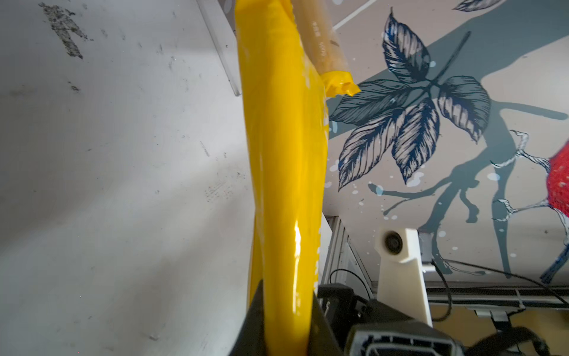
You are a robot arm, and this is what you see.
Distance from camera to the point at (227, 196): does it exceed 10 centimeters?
Yes
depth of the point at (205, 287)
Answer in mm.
223
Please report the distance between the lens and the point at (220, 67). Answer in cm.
34.6
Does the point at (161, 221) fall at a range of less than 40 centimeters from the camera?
Yes
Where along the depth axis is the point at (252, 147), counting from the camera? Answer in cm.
6.3
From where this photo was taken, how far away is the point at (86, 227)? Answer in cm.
15.9
